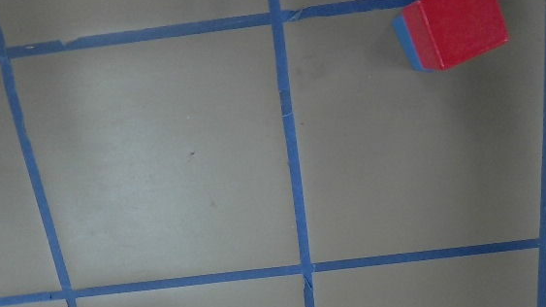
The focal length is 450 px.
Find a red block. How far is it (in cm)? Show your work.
Pixel: (455, 24)
Opposite edges: (413, 42), (498, 5)
Size in the image = sqrt((498 - 413)^2 + (42 - 5)^2) = 93 px
Physical size ≈ 6.3 cm
Distance = focal length * physical size / size in the image = 450 * 6.3 / 93 = 30.5 cm
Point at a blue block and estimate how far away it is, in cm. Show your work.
Pixel: (399, 23)
Opposite edges: (394, 18), (424, 71)
Size in the image = sqrt((424 - 394)^2 + (71 - 18)^2) = 61 px
Physical size ≈ 5.0 cm
Distance = focal length * physical size / size in the image = 450 * 5.0 / 61 = 36.9 cm
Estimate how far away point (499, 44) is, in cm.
31.4
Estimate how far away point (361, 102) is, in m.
0.410
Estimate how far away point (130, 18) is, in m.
0.390
